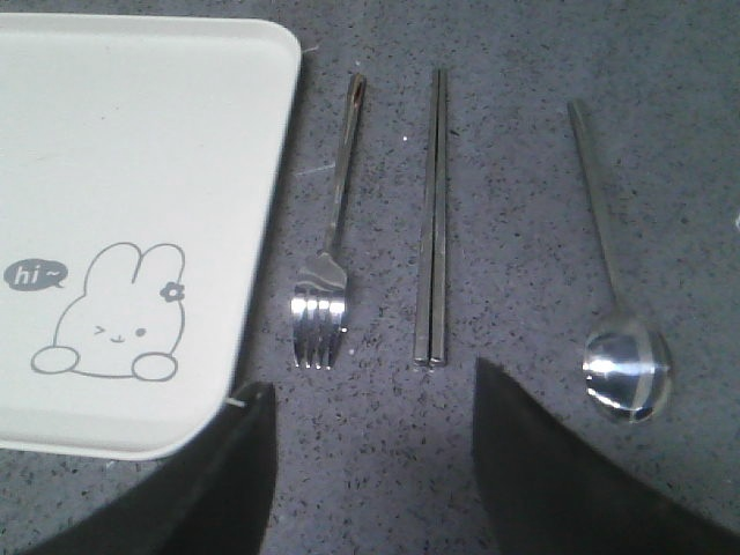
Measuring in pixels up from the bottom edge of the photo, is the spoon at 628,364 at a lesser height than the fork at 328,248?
yes
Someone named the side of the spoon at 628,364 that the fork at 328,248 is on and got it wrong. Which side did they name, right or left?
right
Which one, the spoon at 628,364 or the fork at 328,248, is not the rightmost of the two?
the fork
